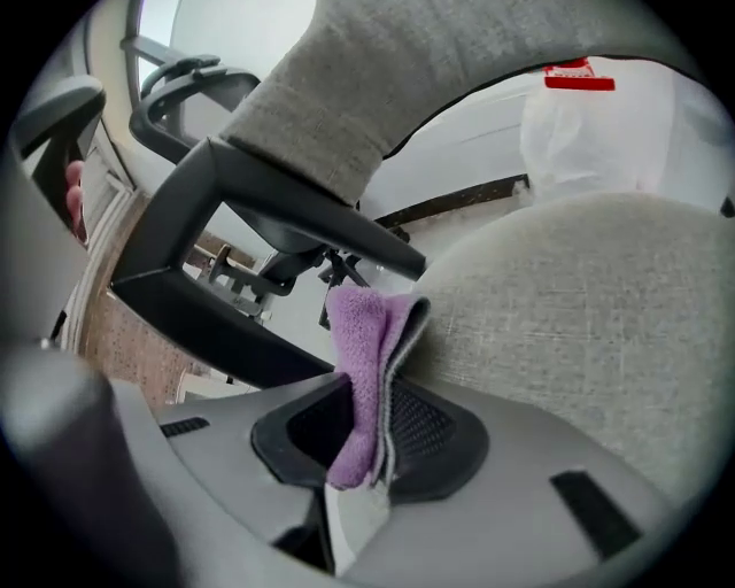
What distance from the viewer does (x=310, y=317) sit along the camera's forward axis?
127.8cm

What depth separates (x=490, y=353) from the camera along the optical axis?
0.296ft

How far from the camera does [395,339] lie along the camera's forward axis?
0.100 meters

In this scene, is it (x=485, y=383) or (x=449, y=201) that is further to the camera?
(x=449, y=201)

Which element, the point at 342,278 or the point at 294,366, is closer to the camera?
the point at 294,366

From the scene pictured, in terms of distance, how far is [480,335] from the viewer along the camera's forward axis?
99 mm

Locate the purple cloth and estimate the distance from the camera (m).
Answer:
(356, 334), 0.097 m

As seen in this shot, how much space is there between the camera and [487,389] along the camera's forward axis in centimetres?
8.1

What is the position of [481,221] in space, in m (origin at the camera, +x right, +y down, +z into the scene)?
(0.457, -0.285, 0.623)

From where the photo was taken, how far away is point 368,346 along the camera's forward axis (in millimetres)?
96

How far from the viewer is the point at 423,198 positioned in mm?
721

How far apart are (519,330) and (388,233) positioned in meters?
0.139

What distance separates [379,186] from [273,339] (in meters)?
0.815

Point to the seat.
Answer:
(574, 334)

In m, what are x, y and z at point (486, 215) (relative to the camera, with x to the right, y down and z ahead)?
(0.481, -0.312, 0.618)

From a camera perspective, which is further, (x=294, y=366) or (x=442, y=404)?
(x=294, y=366)

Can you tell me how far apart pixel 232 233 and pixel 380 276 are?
1.838 meters

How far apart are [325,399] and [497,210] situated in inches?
33.08

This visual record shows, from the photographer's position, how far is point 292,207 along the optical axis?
104 mm
